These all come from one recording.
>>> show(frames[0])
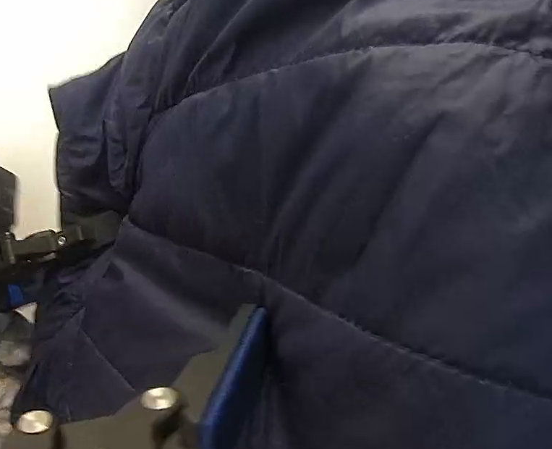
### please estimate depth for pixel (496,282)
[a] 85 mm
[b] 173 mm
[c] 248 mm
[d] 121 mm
[a]

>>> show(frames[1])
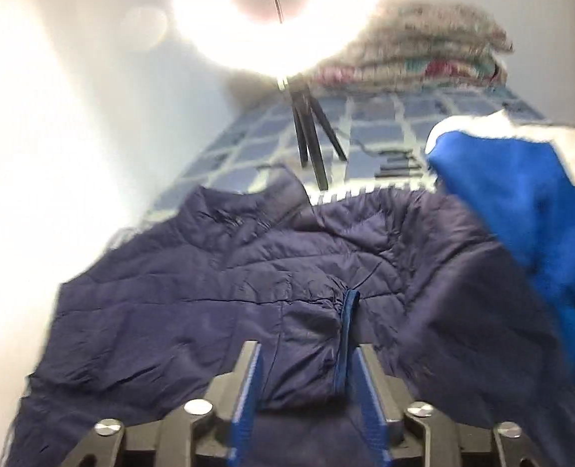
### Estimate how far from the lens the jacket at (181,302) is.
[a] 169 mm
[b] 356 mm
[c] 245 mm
[b]

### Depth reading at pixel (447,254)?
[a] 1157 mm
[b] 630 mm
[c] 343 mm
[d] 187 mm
[d]

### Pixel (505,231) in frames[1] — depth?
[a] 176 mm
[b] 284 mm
[a]

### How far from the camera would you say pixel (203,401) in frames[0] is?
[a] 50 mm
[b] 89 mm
[b]

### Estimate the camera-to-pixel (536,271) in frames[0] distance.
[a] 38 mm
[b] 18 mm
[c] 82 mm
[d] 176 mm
[c]

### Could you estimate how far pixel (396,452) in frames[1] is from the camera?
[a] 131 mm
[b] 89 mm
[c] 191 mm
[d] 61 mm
[d]

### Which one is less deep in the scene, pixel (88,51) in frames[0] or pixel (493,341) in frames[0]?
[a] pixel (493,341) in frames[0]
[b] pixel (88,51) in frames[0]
[a]

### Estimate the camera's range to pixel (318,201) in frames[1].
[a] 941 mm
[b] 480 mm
[b]

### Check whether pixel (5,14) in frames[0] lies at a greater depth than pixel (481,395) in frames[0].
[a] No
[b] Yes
[b]

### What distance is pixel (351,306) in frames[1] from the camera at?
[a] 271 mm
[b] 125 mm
[a]

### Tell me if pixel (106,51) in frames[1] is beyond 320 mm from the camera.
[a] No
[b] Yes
[b]

